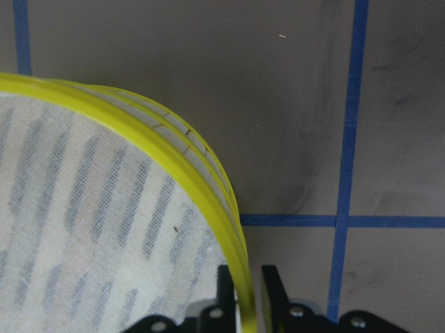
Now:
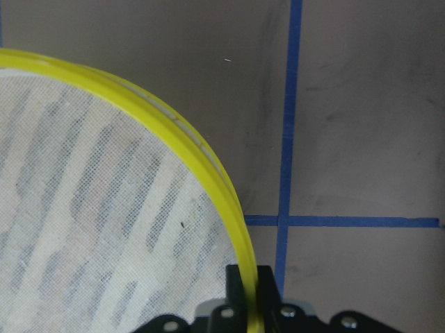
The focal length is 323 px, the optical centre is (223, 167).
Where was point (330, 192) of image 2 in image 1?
[397, 188]
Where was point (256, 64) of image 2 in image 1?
[316, 40]
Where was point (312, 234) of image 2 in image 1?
[375, 237]
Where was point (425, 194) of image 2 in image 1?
out of view
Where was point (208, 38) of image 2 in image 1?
[259, 9]
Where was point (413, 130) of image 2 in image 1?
out of view
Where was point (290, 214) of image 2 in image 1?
[350, 213]
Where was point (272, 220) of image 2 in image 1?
[330, 221]
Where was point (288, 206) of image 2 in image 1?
[348, 204]
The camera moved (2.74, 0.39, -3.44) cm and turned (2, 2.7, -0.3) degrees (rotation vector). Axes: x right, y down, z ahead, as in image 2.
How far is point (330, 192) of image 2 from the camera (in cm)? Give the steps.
Same point in image 1: (397, 188)
Lens distortion: small
Without the rotation = (397, 188) rotated by (-2, -2.7, 0.3) degrees = (378, 200)
Parallax in x = 378 - 330 = 48 px
Pixels from centre = 378 - 223 = 155 px
Depth = (focal length × move right - pixels from centre × move ahead) / parallax = (323 × 2.74 - 155 × (-3.44)) / 48 = (885.02 - (-533.2)) / 48 = 1418.22 / 48 = 29.5 cm
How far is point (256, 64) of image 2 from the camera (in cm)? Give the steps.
Same point in image 1: (316, 40)
Lens distortion: small
Without the rotation = (316, 40) rotated by (-2, -2.7, 0.3) degrees = (299, 55)
Parallax in x = 299 - 256 = 43 px
Pixels from centre = 299 - 223 = 76 px
Depth = (focal length × move right - pixels from centre × move ahead) / parallax = (323 × 2.74 - 76 × (-3.44)) / 43 = (885.02 - (-261.44)) / 43 = 1146.46 / 43 = 26.7 cm
